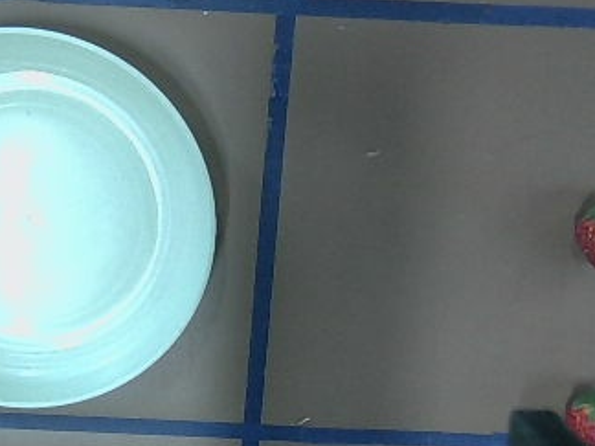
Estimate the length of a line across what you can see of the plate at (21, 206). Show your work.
True size: about 19.7 cm
Opposite edges: (21, 28), (21, 406)
Apparent size = 406 - 28 = 378 px
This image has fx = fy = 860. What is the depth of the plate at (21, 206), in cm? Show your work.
Depth = focal length * true size / apparent size = 860 * 19.7 / 378 = 44.8 cm
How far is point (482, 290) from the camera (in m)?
0.466
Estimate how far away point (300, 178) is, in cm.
45.1
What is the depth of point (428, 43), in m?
0.433
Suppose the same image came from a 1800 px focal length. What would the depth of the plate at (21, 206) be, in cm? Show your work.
Depth = focal length * true size / apparent size = 1800 * 19.7 / 378 = 93.8 cm
